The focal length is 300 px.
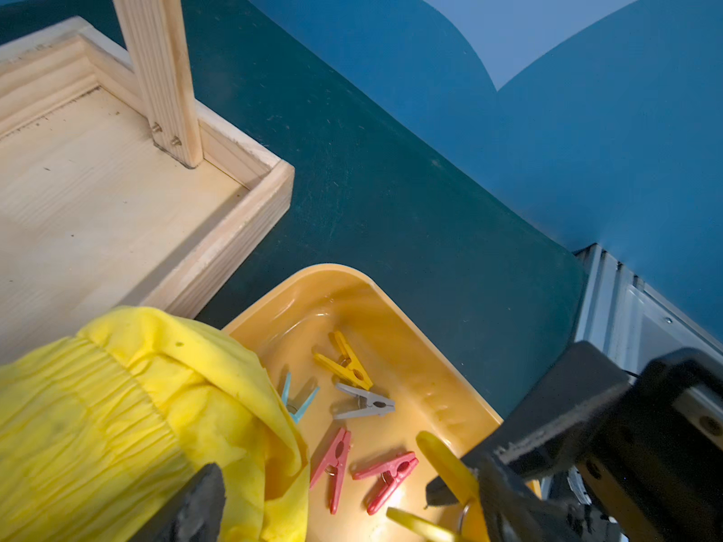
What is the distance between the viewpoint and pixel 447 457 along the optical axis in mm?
108

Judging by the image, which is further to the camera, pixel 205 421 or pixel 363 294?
pixel 363 294

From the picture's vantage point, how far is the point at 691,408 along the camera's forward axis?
0.105 metres

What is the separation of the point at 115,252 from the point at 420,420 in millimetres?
294

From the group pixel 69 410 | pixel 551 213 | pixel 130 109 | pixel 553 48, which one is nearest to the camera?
pixel 69 410

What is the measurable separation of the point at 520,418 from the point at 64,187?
0.360 m

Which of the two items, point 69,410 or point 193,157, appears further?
point 193,157

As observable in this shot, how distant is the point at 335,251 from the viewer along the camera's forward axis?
319 mm

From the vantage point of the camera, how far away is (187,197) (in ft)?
0.933

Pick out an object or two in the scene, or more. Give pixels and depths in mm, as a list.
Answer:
- tray [413, 357]: 256 mm
- yellow shorts [85, 412]: 83 mm

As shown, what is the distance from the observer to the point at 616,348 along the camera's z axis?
0.379 metres

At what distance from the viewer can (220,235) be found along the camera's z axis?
23.1cm

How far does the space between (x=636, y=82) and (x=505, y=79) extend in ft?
0.410

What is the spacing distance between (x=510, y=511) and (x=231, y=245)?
0.231 metres

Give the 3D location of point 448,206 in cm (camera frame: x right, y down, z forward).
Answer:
(11.2, -7.6, 40.7)

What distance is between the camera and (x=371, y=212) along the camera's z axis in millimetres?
357

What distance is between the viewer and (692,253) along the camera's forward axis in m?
0.404

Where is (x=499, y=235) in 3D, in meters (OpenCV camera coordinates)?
(0.183, -0.041, 0.417)
